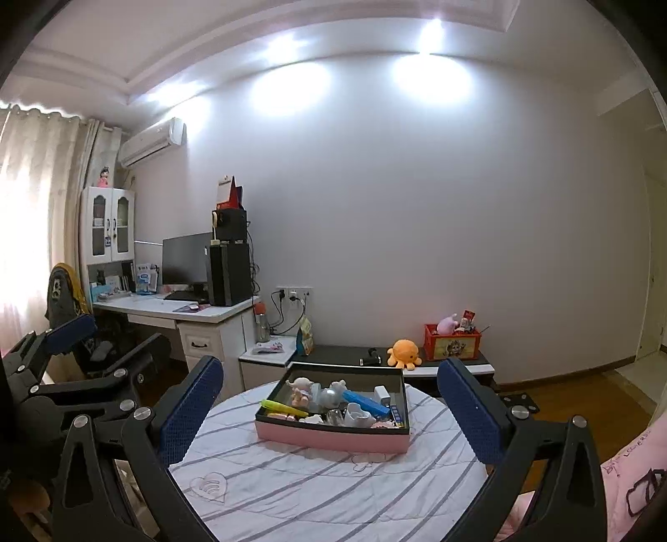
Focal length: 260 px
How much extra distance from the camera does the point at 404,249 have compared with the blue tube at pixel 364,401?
1.05 meters
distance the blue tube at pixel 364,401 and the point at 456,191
1.44 meters
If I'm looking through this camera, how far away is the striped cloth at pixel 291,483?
0.31 meters
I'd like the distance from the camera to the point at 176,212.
1.82 meters
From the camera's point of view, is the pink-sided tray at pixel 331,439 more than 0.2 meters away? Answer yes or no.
Yes
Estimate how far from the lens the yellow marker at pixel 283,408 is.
0.45 meters
